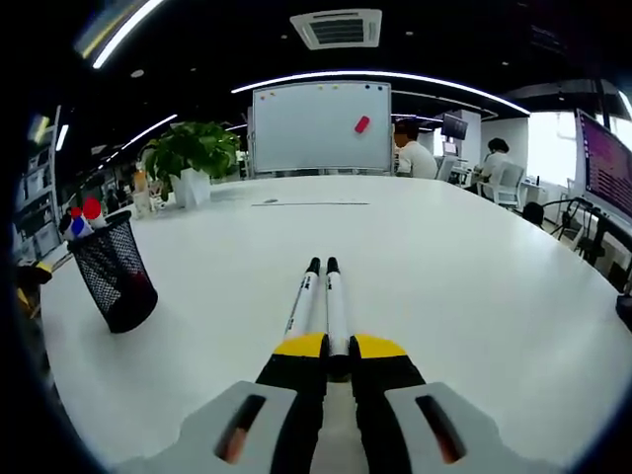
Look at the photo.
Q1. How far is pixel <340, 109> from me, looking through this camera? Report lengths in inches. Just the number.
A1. 43.5

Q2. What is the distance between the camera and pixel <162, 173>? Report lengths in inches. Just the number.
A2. 20.2

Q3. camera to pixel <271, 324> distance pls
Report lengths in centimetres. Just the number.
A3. 14.9

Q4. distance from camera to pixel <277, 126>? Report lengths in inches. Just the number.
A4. 46.3

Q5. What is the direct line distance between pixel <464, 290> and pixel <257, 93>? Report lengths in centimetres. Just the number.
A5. 150.7

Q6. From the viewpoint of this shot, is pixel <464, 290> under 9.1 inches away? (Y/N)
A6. Y.

